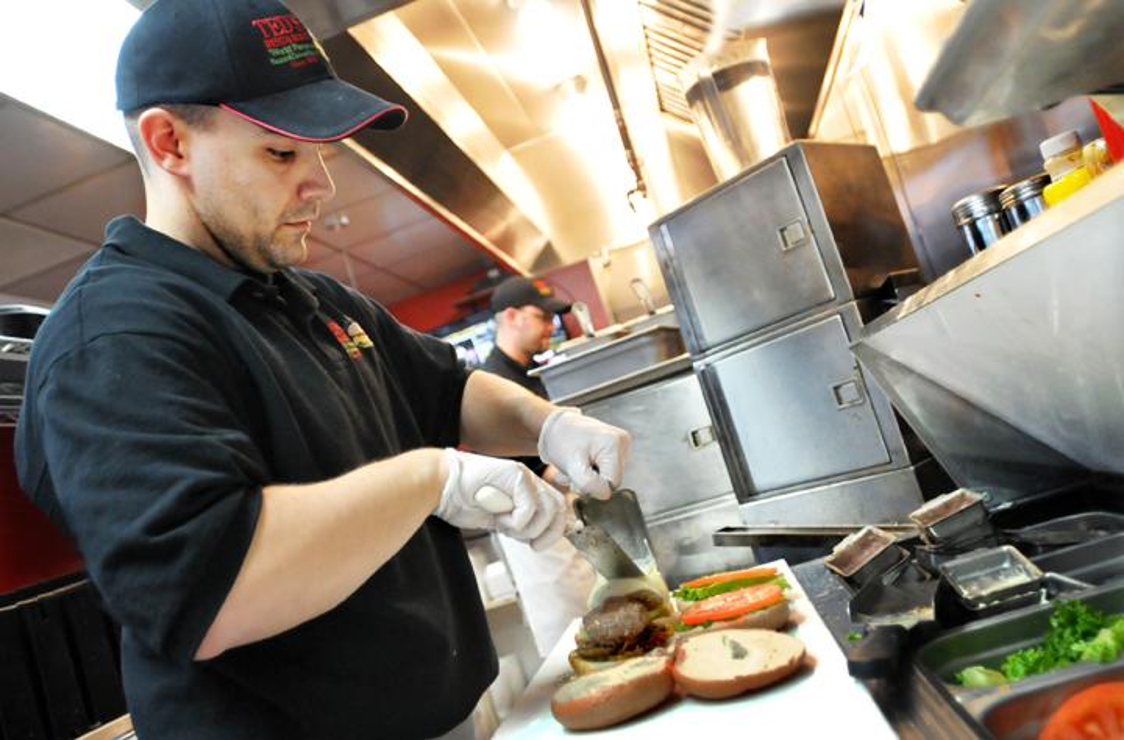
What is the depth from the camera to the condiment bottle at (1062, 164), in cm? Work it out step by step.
Edge pixels: (1064, 131), (1064, 199)
True size across the view ≈ 11.9 cm
Apparent size = 199 - 131 = 68 px
Focal length ≈ 860 px
Distance from the camera = focal length × true size / apparent size = 860 × 11.9 / 68 = 150.5 cm
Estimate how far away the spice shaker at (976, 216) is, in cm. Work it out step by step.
Edge pixels: (951, 214), (1003, 188)
True size across the view ≈ 12.3 cm
Apparent size = √((1003 - 951)² + (214 - 188)²) = 58 px
Distance from the camera = focal length × true size / apparent size = 860 × 12.3 / 58 = 182.4 cm
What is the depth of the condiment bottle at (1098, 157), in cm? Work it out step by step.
Edge pixels: (1090, 141), (1103, 172)
True size across the view ≈ 5.4 cm
Apparent size = √((1103 - 1090)² + (172 - 141)²) = 34 px
Distance from the camera = focal length × true size / apparent size = 860 × 5.4 / 34 = 136.6 cm
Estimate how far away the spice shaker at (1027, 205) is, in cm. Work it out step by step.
Edge pixels: (999, 198), (1049, 181)
True size across the view ≈ 10.1 cm
Apparent size = √((1049 - 999)² + (198 - 181)²) = 53 px
Distance from the camera = focal length × true size / apparent size = 860 × 10.1 / 53 = 163.9 cm
